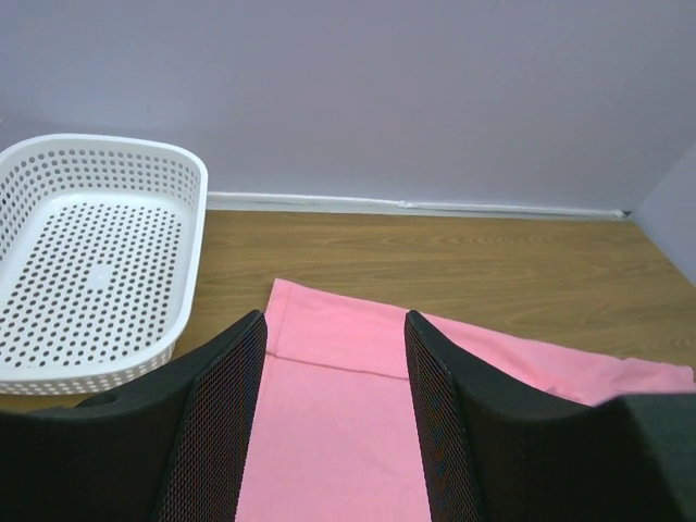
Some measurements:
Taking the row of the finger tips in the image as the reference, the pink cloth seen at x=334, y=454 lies below it.
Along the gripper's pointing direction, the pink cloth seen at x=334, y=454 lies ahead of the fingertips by 44 mm.
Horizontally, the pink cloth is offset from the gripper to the left.
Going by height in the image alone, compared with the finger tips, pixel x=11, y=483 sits lower.
